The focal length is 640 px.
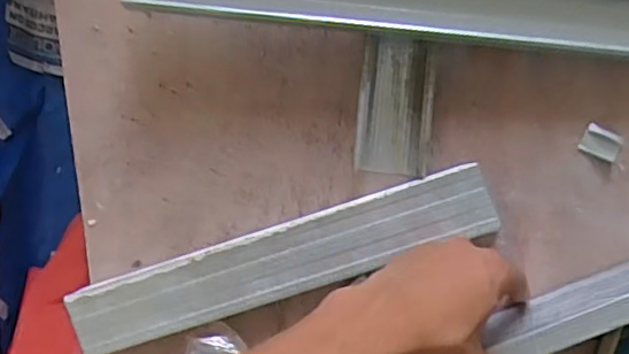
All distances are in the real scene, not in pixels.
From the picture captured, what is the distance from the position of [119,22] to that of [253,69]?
10.2 cm

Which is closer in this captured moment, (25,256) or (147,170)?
(147,170)

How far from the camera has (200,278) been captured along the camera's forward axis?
45.9 centimetres

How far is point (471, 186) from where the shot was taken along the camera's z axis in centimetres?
44.2

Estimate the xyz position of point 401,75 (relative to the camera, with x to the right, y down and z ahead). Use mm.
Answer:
(61, -72, 457)

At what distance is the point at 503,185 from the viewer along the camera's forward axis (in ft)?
1.515

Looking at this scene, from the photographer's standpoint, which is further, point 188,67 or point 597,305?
point 188,67

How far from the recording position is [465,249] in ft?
1.276

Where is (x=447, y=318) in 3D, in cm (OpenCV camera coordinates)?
(7.1, 7.6, 34.6)

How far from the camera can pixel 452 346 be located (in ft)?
1.137

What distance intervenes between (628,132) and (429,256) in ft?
0.617

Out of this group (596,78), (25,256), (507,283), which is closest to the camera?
(507,283)

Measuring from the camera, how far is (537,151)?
1.502 feet

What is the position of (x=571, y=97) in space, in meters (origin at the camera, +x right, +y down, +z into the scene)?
(0.180, -0.056, 0.451)

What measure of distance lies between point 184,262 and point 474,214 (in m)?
0.206

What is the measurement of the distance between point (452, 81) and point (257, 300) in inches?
8.24

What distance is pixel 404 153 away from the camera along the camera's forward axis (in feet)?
1.515

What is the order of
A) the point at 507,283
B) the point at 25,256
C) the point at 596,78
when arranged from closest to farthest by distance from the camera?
the point at 507,283, the point at 596,78, the point at 25,256

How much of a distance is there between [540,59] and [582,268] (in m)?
0.152

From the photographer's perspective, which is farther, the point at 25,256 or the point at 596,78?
the point at 25,256

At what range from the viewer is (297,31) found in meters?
0.457

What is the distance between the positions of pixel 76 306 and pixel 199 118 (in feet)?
0.530

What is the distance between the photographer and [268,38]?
459 mm
